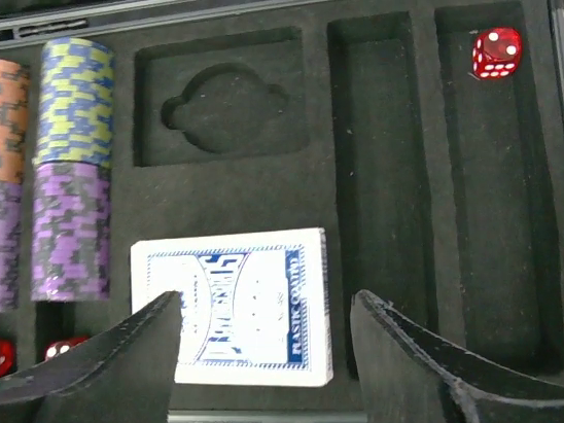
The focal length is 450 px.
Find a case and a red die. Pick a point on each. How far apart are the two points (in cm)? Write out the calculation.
Case: at (413, 156), depth ≈ 22.4 cm
Red die: at (495, 48), depth ≈ 21.0 cm
Offset across the image ≈ 6.0 cm
Depth offset = 22.4 - 21.0 = 1.4 cm
Distance = sqrt(offset across the image^2 + depth offset^2) = sqrt(6.0^2 + 1.4^2) = 6.2 cm
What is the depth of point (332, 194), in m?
0.21
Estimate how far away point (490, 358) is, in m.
0.21
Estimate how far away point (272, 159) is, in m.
0.21
